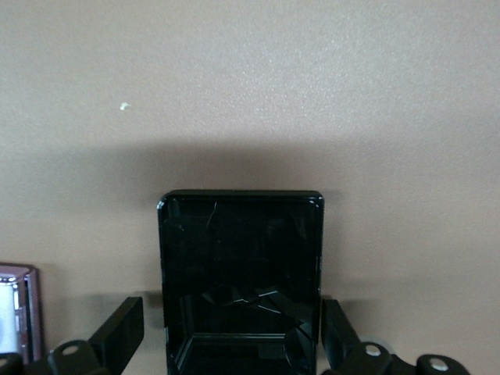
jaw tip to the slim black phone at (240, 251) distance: 2 inches.
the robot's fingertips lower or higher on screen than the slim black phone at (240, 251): Lower.
